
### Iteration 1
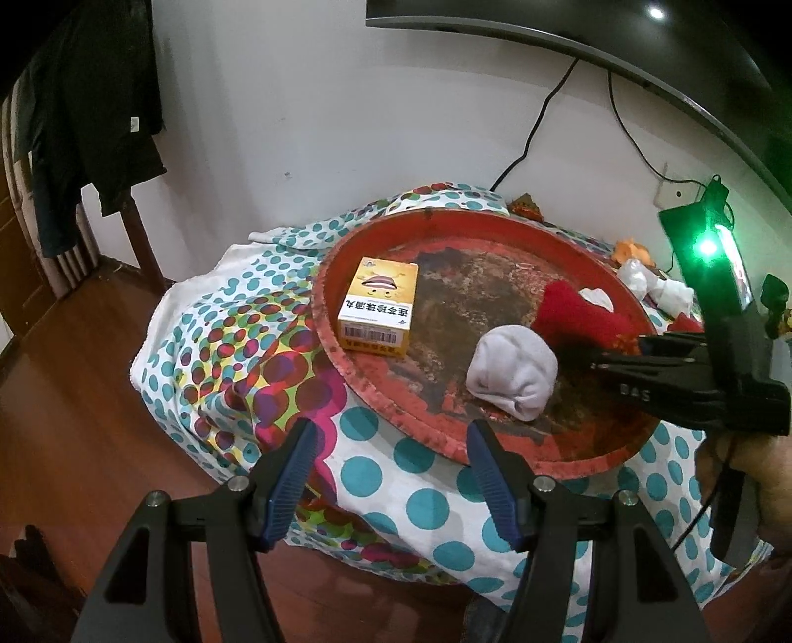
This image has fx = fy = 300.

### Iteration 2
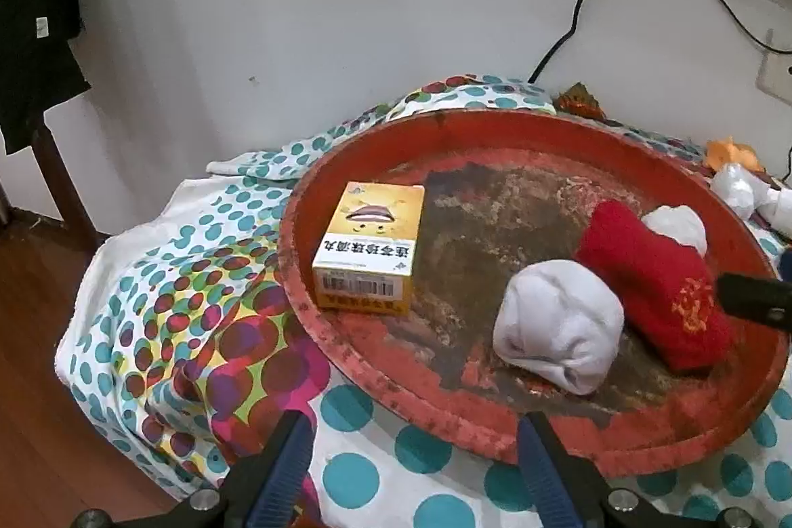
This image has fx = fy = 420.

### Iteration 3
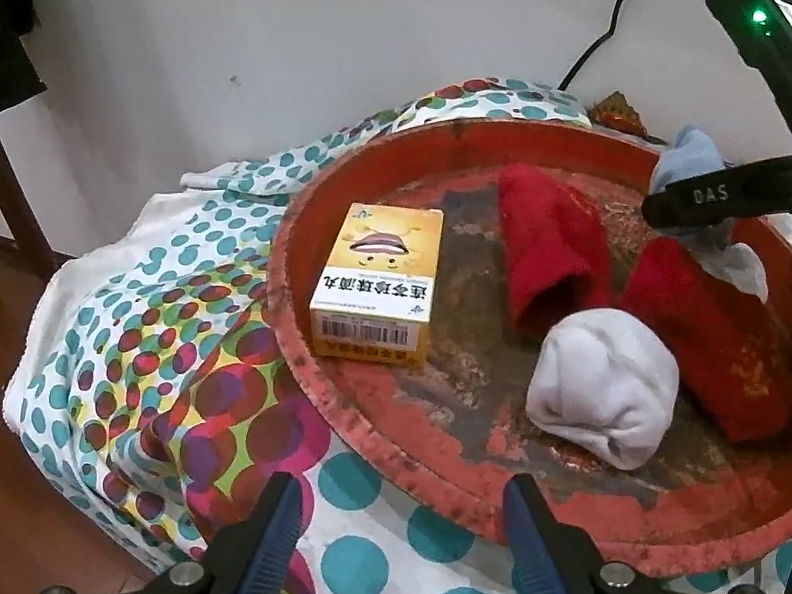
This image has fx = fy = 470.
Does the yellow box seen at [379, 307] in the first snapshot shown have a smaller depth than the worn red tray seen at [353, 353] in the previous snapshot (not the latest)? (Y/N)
N

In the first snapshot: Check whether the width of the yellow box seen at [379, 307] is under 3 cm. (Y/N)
N

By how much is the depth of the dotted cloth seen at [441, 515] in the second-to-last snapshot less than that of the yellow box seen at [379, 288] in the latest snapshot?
4.9 cm

